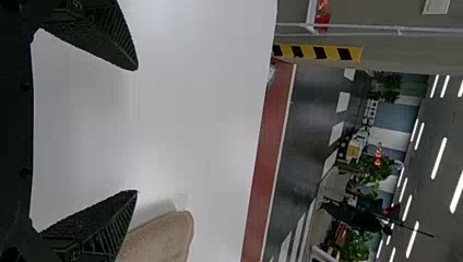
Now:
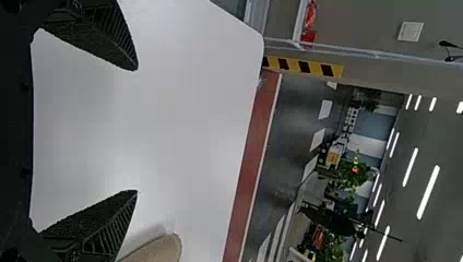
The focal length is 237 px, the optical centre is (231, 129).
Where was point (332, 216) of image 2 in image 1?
[355, 212]
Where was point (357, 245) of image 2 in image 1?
[384, 242]
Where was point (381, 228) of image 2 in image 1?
[410, 224]
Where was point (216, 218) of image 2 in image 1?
[235, 200]
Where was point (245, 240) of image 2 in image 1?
[266, 238]
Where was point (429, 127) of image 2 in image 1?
[459, 114]
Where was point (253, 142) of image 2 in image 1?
[270, 136]
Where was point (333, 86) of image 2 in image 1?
[350, 77]
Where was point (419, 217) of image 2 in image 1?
[452, 211]
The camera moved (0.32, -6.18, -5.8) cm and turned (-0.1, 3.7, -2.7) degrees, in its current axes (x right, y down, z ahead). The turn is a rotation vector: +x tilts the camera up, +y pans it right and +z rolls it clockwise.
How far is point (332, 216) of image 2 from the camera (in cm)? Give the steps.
Match in image 1: (355, 212)
Lens distortion: small
With the camera's turn undone = (355, 212) rotated by (0.1, -3.7, 2.7) degrees = (332, 214)
Shift in y = 214 - 216 = -2 px, too small to triangulate
Depth by eye: about 593.9 cm
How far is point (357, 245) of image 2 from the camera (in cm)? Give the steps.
Match in image 1: (384, 242)
Lens distortion: small
With the camera's turn undone = (384, 242) rotated by (0.1, -3.7, 2.7) degrees = (358, 244)
Shift in x = 358 - 357 = 1 px, too small to triangulate
Depth by eye: about 961.1 cm
